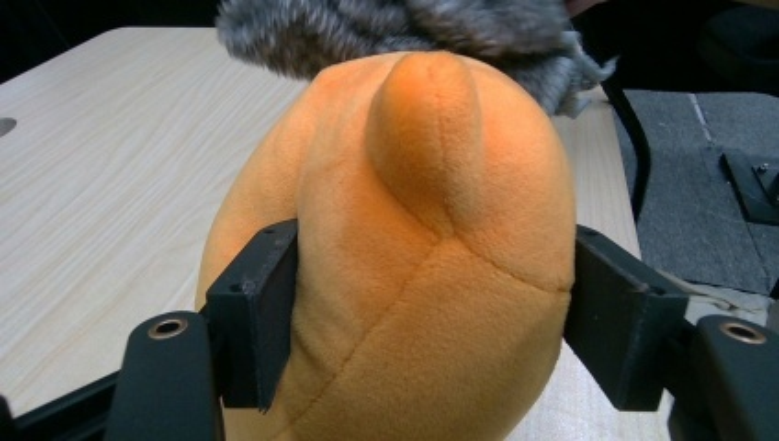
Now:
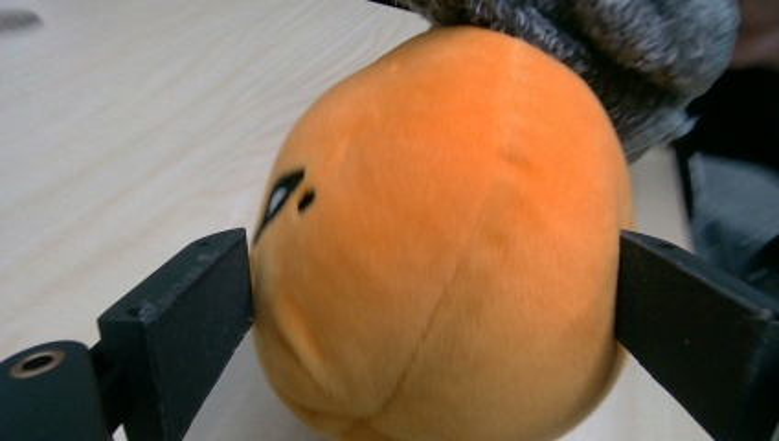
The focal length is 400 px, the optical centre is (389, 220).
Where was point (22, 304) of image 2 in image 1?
[22, 382]
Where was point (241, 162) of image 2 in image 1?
[200, 214]
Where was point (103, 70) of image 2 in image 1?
[74, 156]
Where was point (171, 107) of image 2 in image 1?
[136, 177]
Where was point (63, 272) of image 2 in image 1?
[54, 348]
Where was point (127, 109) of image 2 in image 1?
[98, 188]
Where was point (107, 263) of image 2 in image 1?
[90, 332]
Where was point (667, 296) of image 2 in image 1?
on the gripper
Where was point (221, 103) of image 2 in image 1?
[179, 163]
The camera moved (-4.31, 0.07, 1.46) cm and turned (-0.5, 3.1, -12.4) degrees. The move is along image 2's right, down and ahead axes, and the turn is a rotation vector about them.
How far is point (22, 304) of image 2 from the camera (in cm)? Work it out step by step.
In image 1: (22, 382)
Lens distortion: small
Without the rotation = (22, 382) rotated by (0.5, -3.1, 12.4) degrees = (-47, 298)
Shift in x = -47 - 22 = -69 px
Pixels from centre = -47 - 389 = -436 px
Depth = (focal length * move right - pixels from centre * move ahead) / shift = (400 * (-4.31) - (-436) * 1.46) / (-69) = (-1724 - (-636.56)) / (-69) = -1087.44 / (-69) = 15.8 cm
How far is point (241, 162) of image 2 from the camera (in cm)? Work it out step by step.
In image 1: (200, 214)
Lens distortion: small
Without the rotation = (200, 214) rotated by (0.5, -3.1, 12.4) degrees = (179, 166)
Shift in x = 179 - 241 = -62 px
Pixels from centre = 179 - 389 = -210 px
Depth = (focal length * move right - pixels from centre * move ahead) / shift = (400 * (-4.31) - (-210) * 1.46) / (-62) = (-1724 - (-306.6)) / (-62) = -1417.4 / (-62) = 22.9 cm
